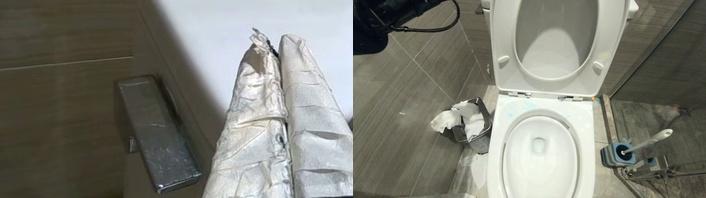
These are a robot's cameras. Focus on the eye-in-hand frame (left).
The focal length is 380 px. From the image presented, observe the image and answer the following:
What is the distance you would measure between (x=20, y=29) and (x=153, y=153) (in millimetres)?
246

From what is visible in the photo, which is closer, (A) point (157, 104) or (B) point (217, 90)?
(B) point (217, 90)

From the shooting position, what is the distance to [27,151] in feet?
1.684

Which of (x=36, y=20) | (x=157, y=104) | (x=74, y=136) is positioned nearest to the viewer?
(x=157, y=104)

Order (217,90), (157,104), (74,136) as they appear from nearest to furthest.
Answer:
(217,90) → (157,104) → (74,136)

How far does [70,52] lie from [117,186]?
11.45 inches

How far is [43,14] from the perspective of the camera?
1.261ft

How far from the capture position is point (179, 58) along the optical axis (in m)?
0.211

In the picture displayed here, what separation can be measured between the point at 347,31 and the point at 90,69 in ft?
0.982

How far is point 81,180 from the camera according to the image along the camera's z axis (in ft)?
1.970

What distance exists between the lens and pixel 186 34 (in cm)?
21.1

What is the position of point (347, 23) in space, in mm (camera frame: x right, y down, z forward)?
(121, -54, 255)

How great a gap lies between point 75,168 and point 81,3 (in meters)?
0.271

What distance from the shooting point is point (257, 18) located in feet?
0.792

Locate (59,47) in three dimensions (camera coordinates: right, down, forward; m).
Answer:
(-0.119, -0.055, 0.418)

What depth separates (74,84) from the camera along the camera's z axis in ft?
1.523

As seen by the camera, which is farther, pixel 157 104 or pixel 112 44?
pixel 112 44

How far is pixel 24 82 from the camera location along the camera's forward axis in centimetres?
43.5

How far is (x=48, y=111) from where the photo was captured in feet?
1.573

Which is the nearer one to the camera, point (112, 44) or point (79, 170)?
point (112, 44)

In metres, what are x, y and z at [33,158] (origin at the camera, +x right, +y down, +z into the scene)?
(-0.179, 0.075, 0.528)

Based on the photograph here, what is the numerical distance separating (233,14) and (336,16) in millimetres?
83

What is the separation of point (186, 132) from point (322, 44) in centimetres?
10.1
